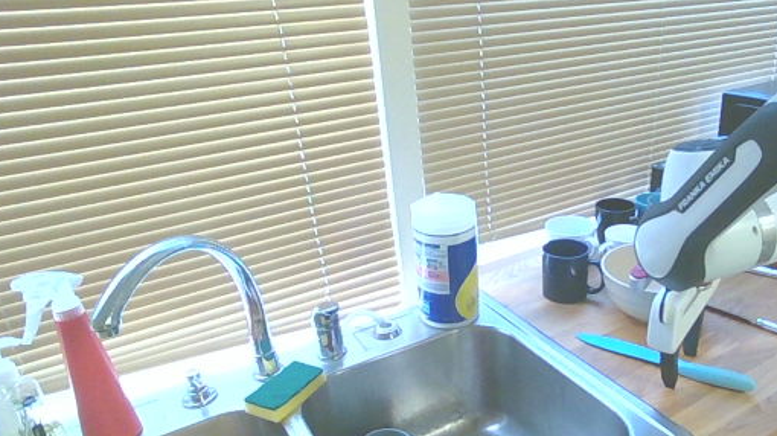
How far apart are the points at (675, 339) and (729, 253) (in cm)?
17.3
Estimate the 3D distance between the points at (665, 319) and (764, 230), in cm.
17.0
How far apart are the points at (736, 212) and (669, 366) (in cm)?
34.1
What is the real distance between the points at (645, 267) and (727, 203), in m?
0.137
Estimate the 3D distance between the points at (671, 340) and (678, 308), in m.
0.042
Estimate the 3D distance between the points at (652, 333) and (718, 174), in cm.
27.7
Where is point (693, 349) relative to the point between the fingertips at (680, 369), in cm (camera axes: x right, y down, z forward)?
2.7, -2.6, 1.8
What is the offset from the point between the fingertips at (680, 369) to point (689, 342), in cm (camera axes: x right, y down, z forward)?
2.0, -3.8, 1.7
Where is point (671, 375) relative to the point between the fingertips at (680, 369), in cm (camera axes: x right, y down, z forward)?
-3.1, -0.2, -5.1
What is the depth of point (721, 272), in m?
0.650
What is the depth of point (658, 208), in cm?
64.7
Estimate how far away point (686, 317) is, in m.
0.790
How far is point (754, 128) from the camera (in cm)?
51.9
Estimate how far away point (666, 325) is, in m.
0.756
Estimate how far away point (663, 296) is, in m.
0.744
